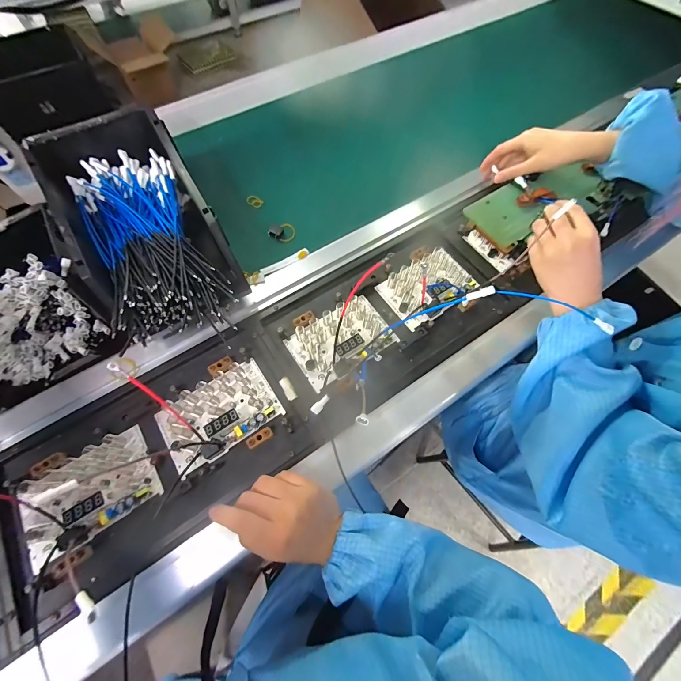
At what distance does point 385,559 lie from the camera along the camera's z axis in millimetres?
290

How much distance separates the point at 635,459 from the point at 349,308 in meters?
0.342

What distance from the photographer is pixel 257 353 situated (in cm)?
42.4

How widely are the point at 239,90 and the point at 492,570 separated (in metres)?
0.770

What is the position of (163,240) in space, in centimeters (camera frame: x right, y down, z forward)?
(-22.0, -12.5, 38.5)

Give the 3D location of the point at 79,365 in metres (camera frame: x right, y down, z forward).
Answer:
(-0.368, 0.035, 0.437)

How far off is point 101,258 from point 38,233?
0.207 m

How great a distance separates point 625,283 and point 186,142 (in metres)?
1.386

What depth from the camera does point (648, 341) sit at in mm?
428

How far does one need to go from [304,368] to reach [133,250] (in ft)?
0.821

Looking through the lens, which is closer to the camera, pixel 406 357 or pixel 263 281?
pixel 406 357

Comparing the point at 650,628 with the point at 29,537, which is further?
the point at 650,628

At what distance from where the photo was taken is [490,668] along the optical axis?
0.583 ft

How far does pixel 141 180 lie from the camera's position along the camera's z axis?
0.410 metres

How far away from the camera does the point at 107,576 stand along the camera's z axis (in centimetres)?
31.7

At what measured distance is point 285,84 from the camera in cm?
56.0

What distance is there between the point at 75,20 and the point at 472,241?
2.562 meters

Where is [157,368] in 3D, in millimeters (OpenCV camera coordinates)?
(-243, 37, 412)

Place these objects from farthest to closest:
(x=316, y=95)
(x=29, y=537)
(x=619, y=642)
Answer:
(x=619, y=642), (x=316, y=95), (x=29, y=537)

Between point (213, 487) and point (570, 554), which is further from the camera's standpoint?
point (570, 554)

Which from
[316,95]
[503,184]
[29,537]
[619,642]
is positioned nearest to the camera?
[29,537]

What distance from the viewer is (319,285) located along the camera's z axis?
471mm

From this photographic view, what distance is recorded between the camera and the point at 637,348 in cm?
43.9
